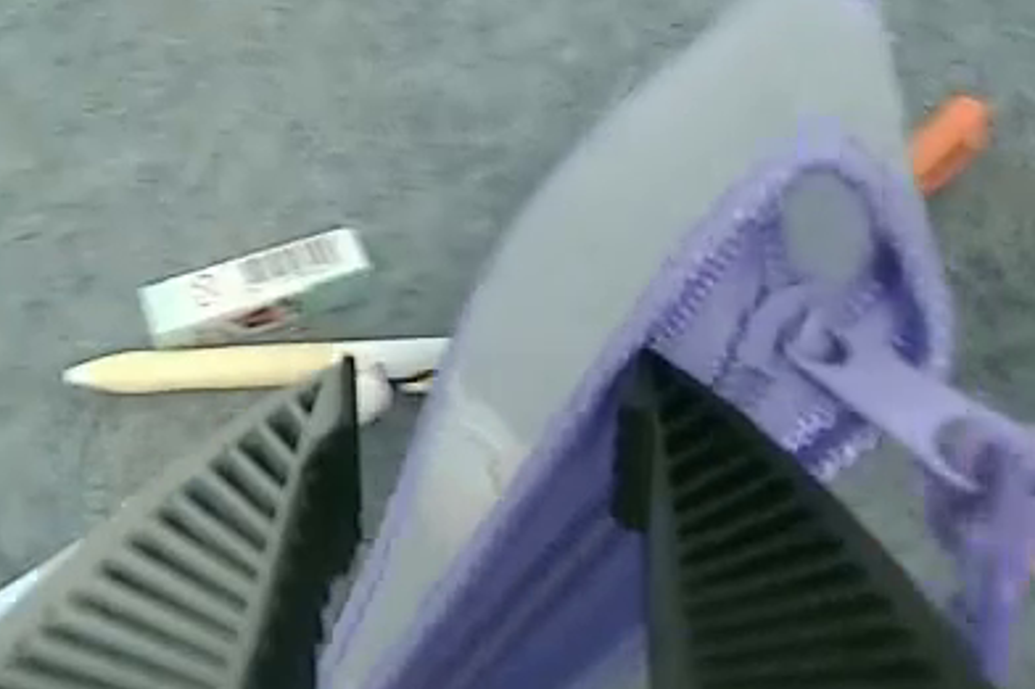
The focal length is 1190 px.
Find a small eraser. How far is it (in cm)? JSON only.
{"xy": [257, 294], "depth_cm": 31.5}
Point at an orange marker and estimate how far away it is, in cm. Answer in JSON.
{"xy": [949, 141], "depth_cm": 36.8}
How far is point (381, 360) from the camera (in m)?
0.32
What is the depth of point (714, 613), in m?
0.09
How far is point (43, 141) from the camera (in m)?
0.36
